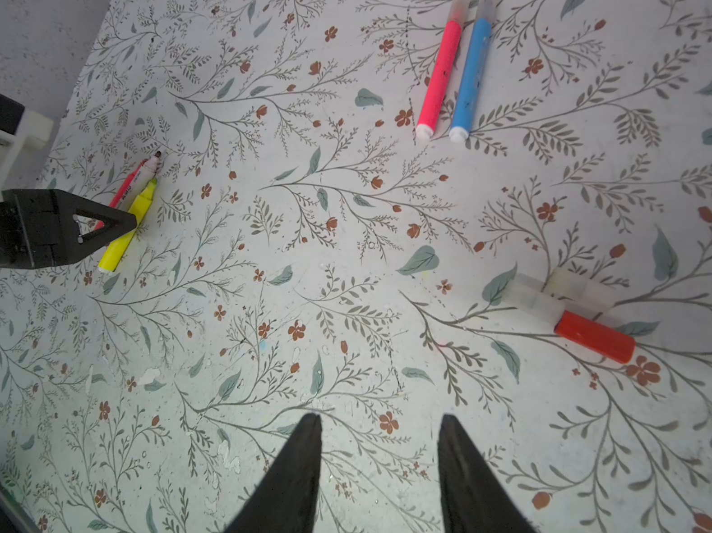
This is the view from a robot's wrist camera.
Sweeping your eyes across the image from left to right, which do you reach first, the pink pen located at column 439, row 75 or the red cap located at column 594, row 335?
(1) the red cap (2) the pink pen
(2)
Is the red cap located at column 594, row 335 lost if only the left half of the frame is kept?
(1) no (2) yes
(2)
Which of the pink pen located at column 439, row 75 or the red cap located at column 594, row 335 has the larger y coordinate if y increases downward in the image?
(1) the red cap (2) the pink pen
(1)
To separate the pink pen located at column 439, row 75 from the gripper, is it good advice to move the pink pen located at column 439, row 75 toward the camera image's right?
(1) yes (2) no
(1)
